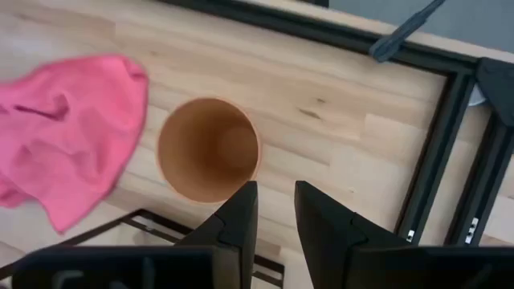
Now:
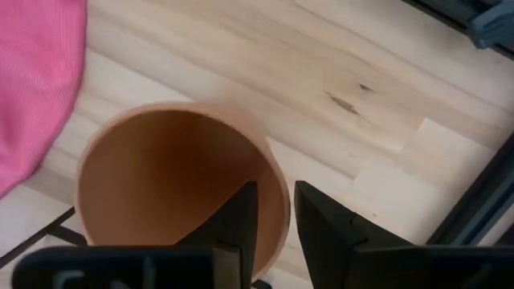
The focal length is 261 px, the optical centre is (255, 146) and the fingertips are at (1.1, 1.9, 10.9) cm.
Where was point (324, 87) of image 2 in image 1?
[295, 105]
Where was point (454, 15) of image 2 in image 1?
[360, 48]
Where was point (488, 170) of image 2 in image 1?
[424, 143]
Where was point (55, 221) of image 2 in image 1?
[127, 215]
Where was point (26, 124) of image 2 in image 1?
[110, 154]
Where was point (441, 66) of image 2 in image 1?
[367, 79]
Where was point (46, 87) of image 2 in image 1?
[124, 129]
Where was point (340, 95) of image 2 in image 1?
[305, 108]
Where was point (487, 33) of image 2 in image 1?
[379, 54]
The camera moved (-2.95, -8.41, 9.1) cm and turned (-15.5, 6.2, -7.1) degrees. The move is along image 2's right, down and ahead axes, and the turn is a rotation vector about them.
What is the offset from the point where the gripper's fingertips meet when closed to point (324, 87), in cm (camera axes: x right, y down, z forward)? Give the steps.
Same point in image 1: (295, 105)
Lens distortion: small
Without the rotation = (295, 105) rotated by (15.5, -6.2, 7.1) degrees = (278, 33)
Parallax in y = 33 - 87 = -54 px
Pixels from centre = 33 - 146 = -113 px
Depth = (focal length * move down - pixels from centre * move ahead) / parallax = (261 * (-8.41) - (-113) * 9.1) / (-54) = (-2195.01 - (-1028.3)) / (-54) = -1166.71 / (-54) = 21.6 cm
Right of the camera = (x - centre x) * depth / focal length = (324 - 255) * 21.6 / 261 = 5.7 cm
Down from the camera = (y - centre y) * depth / focal length = (87 - 146) * 21.6 / 261 = -4.9 cm
From the fingertips = (right, down, depth) - fingertips = (5.7, -4.9, 21.6) - (1.1, 1.9, 10.9) = (4.6, -6.8, 10.7) cm
Would closing now pinch that exact spot? no
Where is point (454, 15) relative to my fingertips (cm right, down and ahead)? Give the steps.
Same point in image 1: (360, 48)
Lens distortion: small
Without the rotation = (360, 48) rotated by (15.5, -6.2, 7.1) degrees = (358, -23)
Parallax in x = 358 - 454 = -96 px
Pixels from centre = 358 - 255 = 103 px
Depth = (focal length * move right - pixels from centre * move ahead) / parallax = (261 * (-2.95) - 103 * 9.1) / (-96) = (-769.95 - 937.3) / (-96) = -1707.25 / (-96) = 17.8 cm
Right of the camera: about 13.8 cm
Down from the camera: about -9.1 cm
From the fingertips = (right, down, depth) - fingertips = (13.8, -9.1, 17.8) - (1.1, 1.9, 10.9) = (12.7, -11.0, 6.9) cm
Would closing now pinch that exact spot? no
